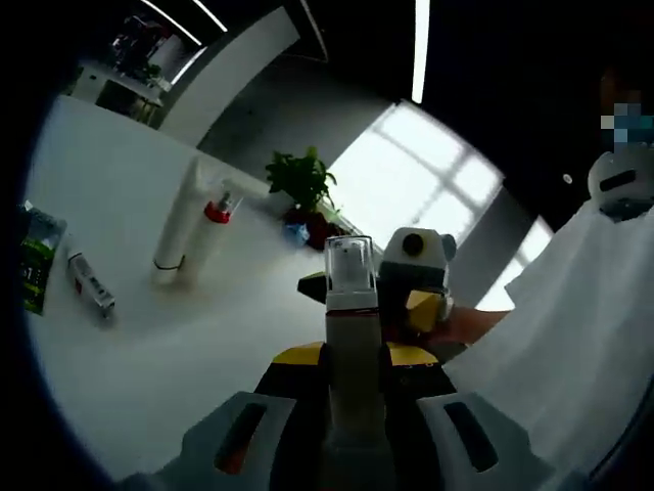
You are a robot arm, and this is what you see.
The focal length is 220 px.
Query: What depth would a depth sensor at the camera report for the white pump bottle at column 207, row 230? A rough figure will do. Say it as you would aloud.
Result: ten inches
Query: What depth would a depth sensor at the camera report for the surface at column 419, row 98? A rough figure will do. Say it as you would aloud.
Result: eighty inches
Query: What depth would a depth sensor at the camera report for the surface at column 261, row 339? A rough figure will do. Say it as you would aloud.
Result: twelve inches
